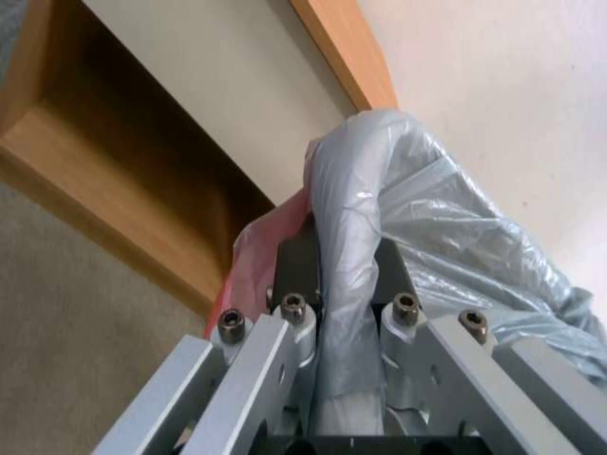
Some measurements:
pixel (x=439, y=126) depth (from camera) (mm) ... 740
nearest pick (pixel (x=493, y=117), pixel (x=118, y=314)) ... pixel (x=118, y=314)
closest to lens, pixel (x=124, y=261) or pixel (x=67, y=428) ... pixel (x=67, y=428)
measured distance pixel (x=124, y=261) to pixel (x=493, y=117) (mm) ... 812
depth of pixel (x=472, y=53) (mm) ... 646
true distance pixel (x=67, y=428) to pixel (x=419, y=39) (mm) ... 760
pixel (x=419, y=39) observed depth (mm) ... 631
